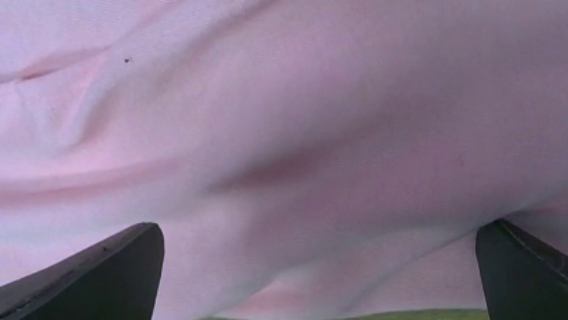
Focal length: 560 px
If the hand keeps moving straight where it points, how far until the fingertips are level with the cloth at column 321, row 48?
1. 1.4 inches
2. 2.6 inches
1. 1.4 inches
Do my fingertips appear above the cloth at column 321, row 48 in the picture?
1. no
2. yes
1. no
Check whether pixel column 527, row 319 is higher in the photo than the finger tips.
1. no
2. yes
1. no
